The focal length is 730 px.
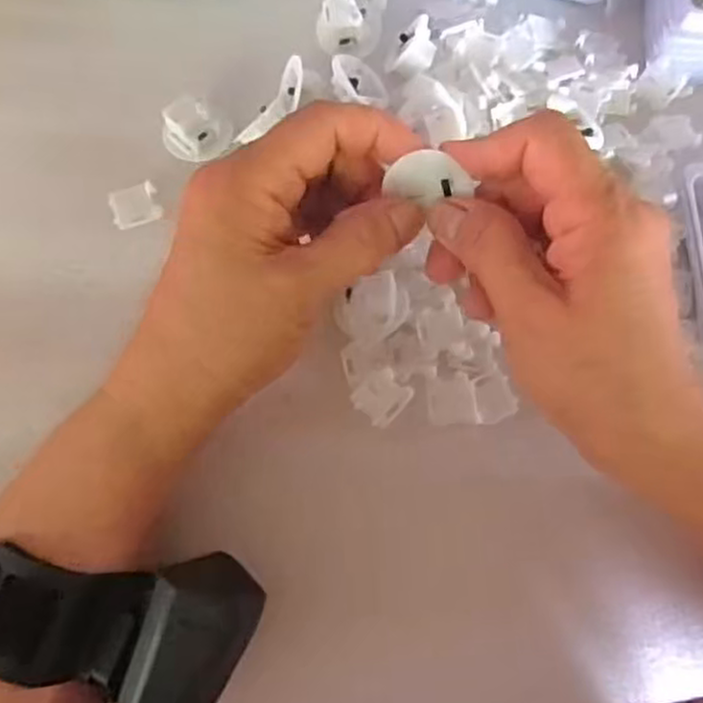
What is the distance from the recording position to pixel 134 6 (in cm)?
37.5

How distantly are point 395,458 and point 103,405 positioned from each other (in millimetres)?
118

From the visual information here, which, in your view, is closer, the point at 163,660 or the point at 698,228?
the point at 163,660

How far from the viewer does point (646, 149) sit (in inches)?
13.08

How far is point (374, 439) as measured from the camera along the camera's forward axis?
308 mm

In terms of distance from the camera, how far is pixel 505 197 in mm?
252

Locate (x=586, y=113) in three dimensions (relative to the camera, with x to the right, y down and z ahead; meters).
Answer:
(0.114, -0.115, 0.341)

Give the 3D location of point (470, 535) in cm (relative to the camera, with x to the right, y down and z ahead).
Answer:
(4.9, 7.4, 29.8)

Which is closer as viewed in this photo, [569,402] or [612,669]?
[569,402]

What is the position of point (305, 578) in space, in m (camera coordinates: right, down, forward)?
(-0.017, 0.090, 0.300)

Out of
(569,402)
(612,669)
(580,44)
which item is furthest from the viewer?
(580,44)

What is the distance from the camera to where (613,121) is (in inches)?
13.54

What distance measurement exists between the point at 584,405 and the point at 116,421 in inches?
5.97

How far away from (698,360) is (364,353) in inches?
5.60

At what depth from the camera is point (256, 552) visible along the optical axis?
299 mm

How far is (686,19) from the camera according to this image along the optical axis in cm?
32.3

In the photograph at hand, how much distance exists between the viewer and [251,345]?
0.242 meters

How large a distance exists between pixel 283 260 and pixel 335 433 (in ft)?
0.322

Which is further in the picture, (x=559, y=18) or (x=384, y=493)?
(x=559, y=18)

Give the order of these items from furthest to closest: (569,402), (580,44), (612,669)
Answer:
(580,44) > (612,669) > (569,402)

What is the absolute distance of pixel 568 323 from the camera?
0.223 m

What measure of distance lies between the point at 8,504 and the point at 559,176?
0.690 feet

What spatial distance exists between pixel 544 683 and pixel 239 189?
0.222 metres
